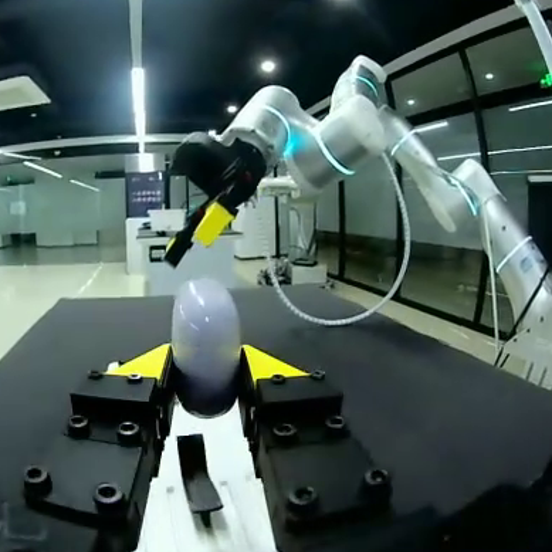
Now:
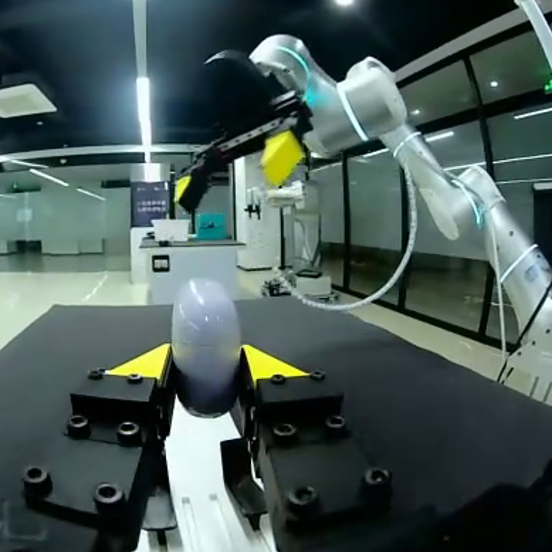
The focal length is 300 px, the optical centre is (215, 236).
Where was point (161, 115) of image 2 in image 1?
[155, 105]
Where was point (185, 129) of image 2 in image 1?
[180, 119]
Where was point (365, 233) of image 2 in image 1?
[360, 222]
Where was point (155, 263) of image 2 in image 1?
[152, 253]
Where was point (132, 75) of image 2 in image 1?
[127, 66]
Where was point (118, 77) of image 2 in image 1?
[113, 67]
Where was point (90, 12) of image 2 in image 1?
[85, 3]
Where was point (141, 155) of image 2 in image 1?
[135, 145]
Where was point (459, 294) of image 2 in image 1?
[452, 283]
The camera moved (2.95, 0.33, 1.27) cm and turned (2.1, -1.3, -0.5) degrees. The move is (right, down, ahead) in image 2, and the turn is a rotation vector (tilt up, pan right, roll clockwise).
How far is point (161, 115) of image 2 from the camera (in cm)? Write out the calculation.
Same point in image 1: (155, 105)
Lens distortion: too large to triangulate
Depth ≈ 424.8 cm
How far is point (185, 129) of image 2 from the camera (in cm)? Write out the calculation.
Same point in image 1: (180, 119)
Lens distortion: too large to triangulate
Depth ≈ 482.9 cm
